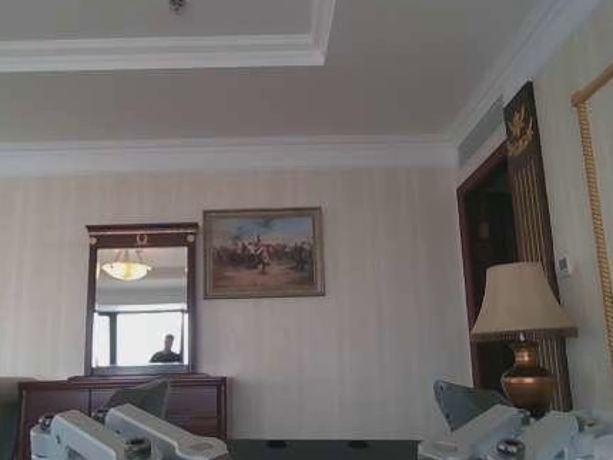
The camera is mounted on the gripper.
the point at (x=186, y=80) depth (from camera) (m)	3.1
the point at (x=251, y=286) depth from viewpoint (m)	3.7
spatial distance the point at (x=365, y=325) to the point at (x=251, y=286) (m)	0.8
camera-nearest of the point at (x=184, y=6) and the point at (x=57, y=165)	point at (x=184, y=6)
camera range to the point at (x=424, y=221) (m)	3.9
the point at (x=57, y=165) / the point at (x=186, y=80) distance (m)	1.3
